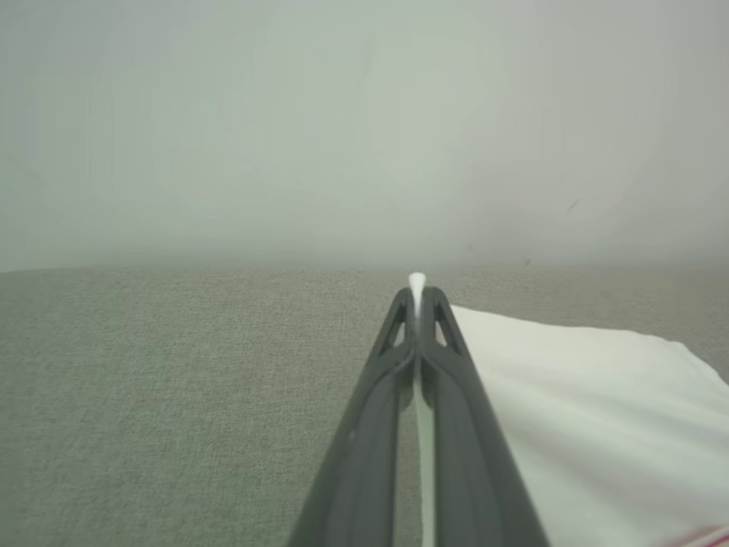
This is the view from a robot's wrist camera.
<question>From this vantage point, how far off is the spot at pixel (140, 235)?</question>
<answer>Estimated at 43.1 centimetres.</answer>
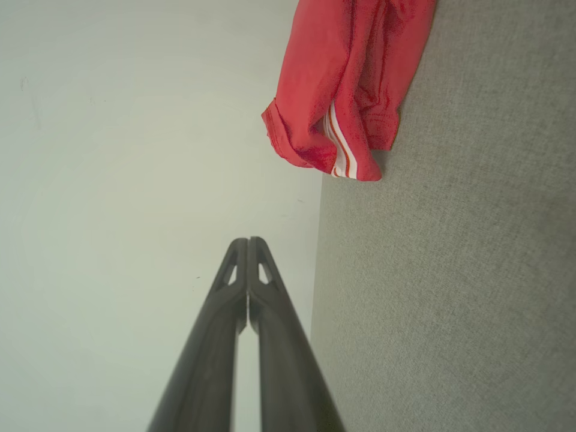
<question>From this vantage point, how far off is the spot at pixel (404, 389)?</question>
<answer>Estimated at 22.4 centimetres.</answer>
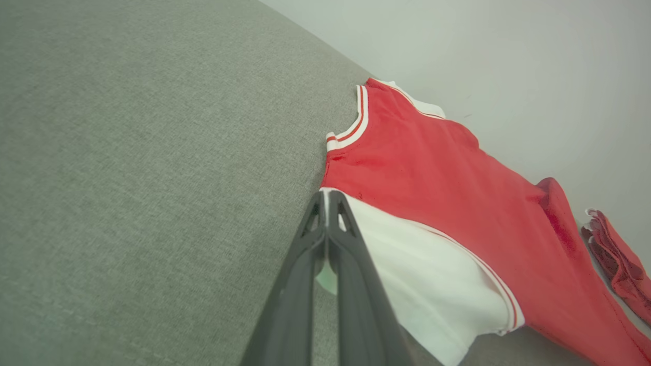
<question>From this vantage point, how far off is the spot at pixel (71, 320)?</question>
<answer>Estimated at 11.7 centimetres.</answer>
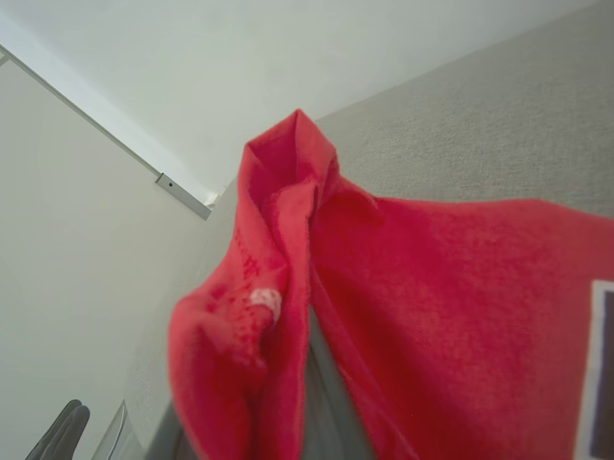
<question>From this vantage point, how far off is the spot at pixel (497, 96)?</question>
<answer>Estimated at 26.2 centimetres.</answer>
